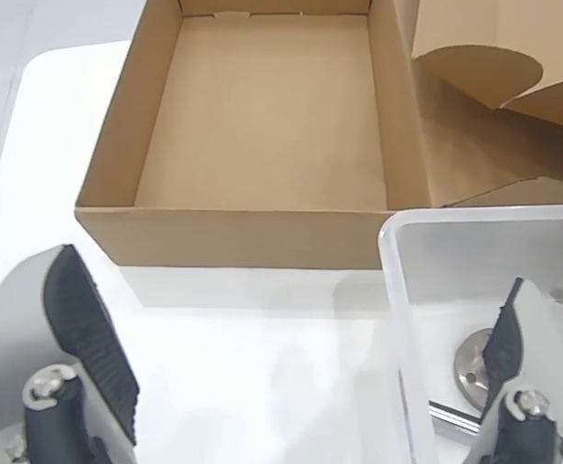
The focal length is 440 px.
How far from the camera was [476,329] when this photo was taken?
294mm

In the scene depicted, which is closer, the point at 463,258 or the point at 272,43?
the point at 463,258

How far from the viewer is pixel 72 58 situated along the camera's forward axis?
1.529ft

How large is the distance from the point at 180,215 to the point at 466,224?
16.5cm

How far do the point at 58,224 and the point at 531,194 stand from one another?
1.134 ft

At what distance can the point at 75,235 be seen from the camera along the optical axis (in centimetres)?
34.9

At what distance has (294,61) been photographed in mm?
439

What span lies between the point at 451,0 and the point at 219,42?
242mm

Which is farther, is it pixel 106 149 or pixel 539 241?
pixel 106 149

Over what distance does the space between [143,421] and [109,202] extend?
156 mm

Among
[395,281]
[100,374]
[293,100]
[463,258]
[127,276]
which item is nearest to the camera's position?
[100,374]

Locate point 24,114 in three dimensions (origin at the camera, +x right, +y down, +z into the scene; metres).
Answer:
(-0.254, -0.116, 0.427)

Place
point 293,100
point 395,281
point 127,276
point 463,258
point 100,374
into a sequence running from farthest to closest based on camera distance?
point 293,100
point 127,276
point 463,258
point 395,281
point 100,374

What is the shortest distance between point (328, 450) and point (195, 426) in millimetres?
85

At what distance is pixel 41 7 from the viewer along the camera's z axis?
5.282ft

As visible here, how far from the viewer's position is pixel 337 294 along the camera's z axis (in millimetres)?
311

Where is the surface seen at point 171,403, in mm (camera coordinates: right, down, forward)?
(-72, 113, 278)

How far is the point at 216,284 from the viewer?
1.049 ft

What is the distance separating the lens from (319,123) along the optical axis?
39.6 centimetres

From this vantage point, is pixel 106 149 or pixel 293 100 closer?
pixel 106 149

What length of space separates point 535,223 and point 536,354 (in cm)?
17.1

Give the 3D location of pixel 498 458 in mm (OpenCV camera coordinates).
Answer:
(39, 41, 75)

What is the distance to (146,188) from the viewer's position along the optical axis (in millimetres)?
366
